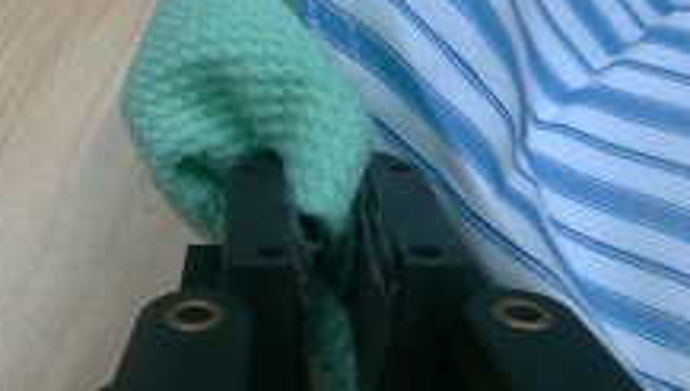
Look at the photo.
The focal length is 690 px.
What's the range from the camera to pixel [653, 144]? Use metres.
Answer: 0.136 metres.
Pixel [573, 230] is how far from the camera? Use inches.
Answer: 5.1 inches.
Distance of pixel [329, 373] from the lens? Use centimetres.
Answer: 9.6 centimetres.
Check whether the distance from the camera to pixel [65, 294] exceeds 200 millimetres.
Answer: No.
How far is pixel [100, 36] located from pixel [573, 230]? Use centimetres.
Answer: 11.6 centimetres.
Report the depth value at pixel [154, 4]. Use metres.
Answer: 0.171 metres.
